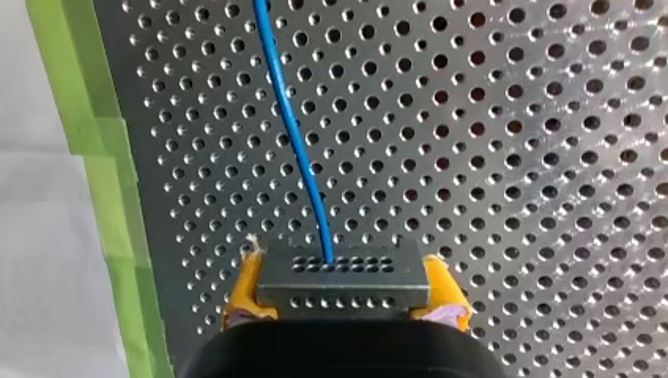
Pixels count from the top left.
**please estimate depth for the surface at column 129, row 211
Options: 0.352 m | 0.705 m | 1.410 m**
0.352 m

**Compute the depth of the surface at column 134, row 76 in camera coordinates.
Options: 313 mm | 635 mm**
313 mm

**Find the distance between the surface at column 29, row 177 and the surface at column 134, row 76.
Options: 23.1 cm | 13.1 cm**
13.1 cm

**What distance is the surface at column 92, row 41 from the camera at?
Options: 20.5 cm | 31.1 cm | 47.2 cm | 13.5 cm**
31.1 cm

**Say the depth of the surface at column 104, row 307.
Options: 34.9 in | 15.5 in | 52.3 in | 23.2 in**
15.5 in

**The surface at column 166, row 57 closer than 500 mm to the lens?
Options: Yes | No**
Yes

